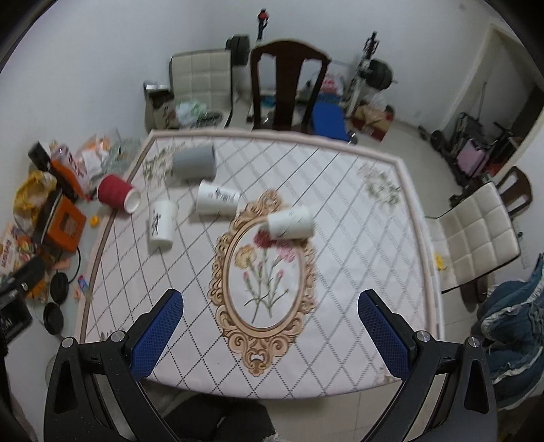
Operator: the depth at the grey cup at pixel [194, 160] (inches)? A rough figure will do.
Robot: 18in
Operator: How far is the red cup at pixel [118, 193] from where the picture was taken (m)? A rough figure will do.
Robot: 0.42m
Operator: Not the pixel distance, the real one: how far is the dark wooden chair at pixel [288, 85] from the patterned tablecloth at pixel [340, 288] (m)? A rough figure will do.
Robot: 1.11m
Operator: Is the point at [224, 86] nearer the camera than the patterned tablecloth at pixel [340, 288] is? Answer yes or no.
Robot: no
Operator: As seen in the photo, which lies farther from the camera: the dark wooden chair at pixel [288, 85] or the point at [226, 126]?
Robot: the point at [226, 126]
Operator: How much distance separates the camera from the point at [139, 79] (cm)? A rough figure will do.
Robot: 72cm
